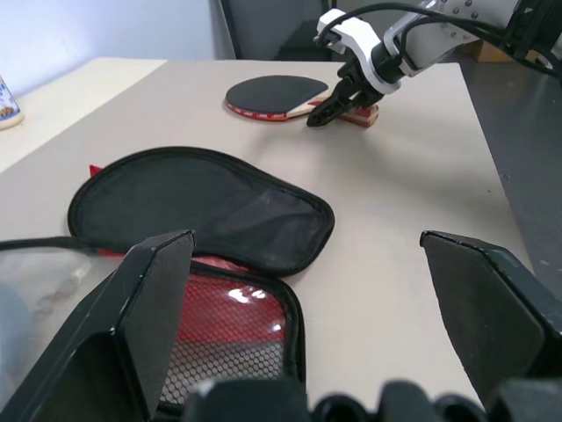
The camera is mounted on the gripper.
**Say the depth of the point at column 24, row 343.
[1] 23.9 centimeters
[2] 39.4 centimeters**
[1] 23.9 centimeters

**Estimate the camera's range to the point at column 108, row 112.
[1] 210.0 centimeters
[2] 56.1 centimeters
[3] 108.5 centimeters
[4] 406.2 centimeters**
[2] 56.1 centimeters

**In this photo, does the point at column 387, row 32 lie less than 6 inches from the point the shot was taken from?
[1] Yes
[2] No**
[2] No

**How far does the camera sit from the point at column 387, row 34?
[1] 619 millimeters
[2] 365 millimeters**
[2] 365 millimeters

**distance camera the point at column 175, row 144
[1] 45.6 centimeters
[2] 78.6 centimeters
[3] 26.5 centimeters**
[1] 45.6 centimeters

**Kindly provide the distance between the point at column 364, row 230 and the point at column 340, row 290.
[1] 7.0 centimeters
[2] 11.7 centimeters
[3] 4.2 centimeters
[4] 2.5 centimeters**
[1] 7.0 centimeters

